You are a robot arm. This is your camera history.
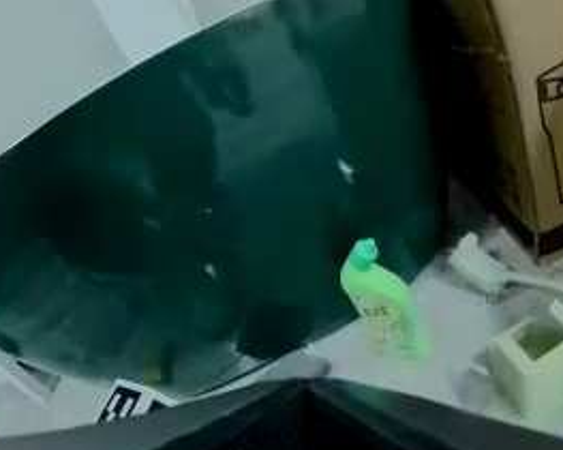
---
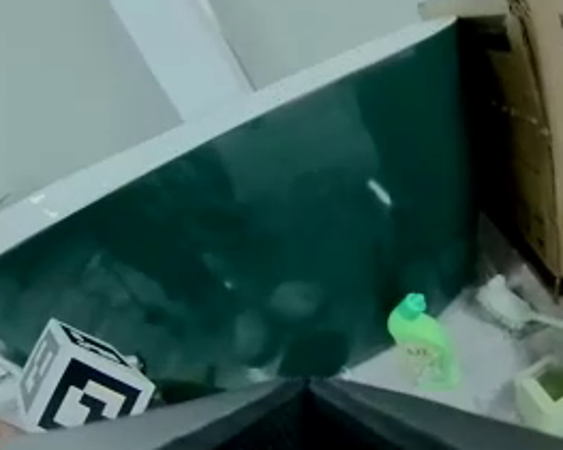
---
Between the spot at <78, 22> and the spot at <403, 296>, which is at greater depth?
the spot at <78, 22>

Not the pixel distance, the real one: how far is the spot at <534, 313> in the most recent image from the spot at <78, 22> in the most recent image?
148.3 centimeters

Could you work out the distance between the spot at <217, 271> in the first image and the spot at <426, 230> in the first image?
34.6 centimeters

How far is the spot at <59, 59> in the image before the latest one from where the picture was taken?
97.0 centimeters

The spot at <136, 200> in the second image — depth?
34.9 centimeters

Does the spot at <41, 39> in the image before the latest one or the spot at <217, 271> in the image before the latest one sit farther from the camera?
the spot at <41, 39> in the image before the latest one

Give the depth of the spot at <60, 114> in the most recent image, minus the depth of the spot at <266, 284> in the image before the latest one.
60.4 centimeters

